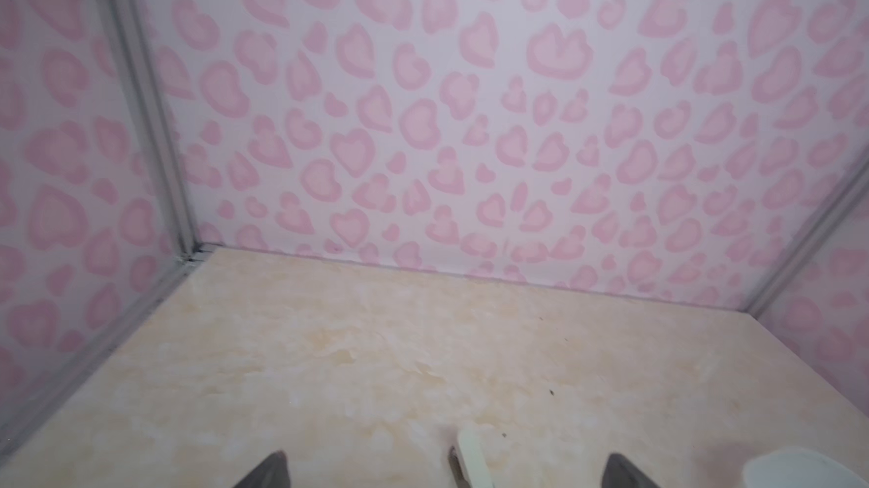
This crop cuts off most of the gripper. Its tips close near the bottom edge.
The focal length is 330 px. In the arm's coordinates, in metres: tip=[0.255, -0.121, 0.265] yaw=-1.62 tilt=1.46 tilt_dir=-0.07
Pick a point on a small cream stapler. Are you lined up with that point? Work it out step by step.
Small cream stapler: pixel (473, 469)
Where the gripper would land if lowered vertically: below the image
Gap right in the image ≈ 0.076 m
Gap up in the image ≈ 0.130 m
Image right, in the arm's axes = (cos(yaw), sin(yaw)) = (cos(-1.62), sin(-1.62)) = (-0.049, -0.999)
Image up, in the arm's axes = (-sin(yaw), cos(yaw)) = (0.999, -0.049)
Move = gap right × image right + gap up × image up = 0.076 × (-0.049, -0.999) + 0.130 × (0.999, -0.049) = (0.126, -0.082) m
New position = tip + move = (0.255, -0.121) + (0.126, -0.082) = (0.381, -0.203) m
Length of the move = √(0.126² + (-0.082)²) = 0.150 m
Lined up (within 0.02 m)? 0.150 ≥ 0.02, so no
